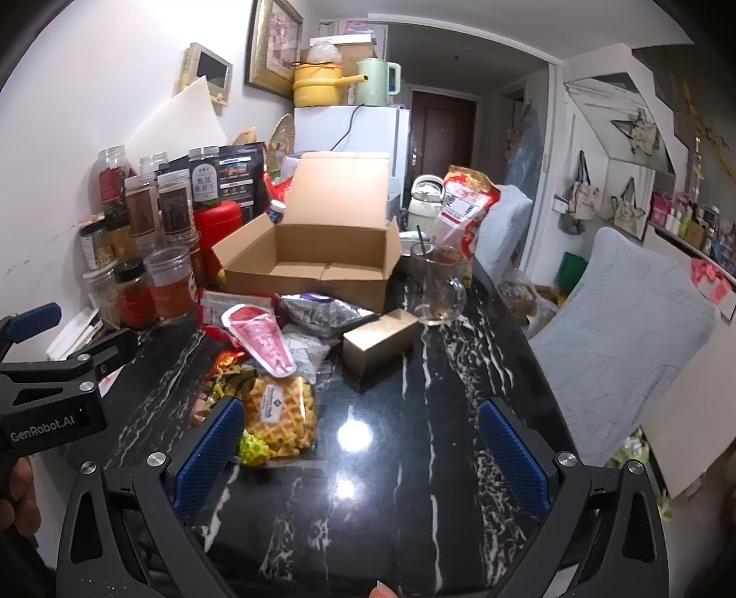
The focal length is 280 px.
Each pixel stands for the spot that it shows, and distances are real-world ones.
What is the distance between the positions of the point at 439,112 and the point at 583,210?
2563mm

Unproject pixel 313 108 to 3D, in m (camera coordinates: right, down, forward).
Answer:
(-0.213, -0.901, 0.990)

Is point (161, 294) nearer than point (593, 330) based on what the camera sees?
Yes

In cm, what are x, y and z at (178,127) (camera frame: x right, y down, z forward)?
(-43.6, -44.2, 45.6)

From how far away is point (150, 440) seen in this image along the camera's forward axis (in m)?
0.220

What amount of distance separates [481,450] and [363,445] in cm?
12.3

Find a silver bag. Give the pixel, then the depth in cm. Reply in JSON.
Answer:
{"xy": [322, 313], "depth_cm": 34.0}

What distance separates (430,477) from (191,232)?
19.64 inches

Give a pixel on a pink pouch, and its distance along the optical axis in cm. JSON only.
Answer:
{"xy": [262, 341], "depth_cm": 30.6}

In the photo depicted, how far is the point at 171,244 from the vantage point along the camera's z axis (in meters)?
0.398

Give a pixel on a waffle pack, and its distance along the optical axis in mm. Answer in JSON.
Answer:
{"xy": [281, 416], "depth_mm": 243}

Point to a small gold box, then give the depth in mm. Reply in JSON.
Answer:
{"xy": [380, 343], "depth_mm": 324}

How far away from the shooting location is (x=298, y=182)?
605 mm

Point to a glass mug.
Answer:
(433, 290)

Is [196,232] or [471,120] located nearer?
[196,232]

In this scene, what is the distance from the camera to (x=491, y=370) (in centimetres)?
35.2

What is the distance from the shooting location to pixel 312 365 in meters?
0.306

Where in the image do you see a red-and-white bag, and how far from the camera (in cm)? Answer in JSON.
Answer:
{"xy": [465, 203], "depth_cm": 50.1}

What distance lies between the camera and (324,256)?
0.596 meters

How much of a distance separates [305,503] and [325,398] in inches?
4.90

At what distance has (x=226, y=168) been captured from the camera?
0.496 m

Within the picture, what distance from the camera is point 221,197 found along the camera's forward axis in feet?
1.694

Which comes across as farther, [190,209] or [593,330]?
[593,330]
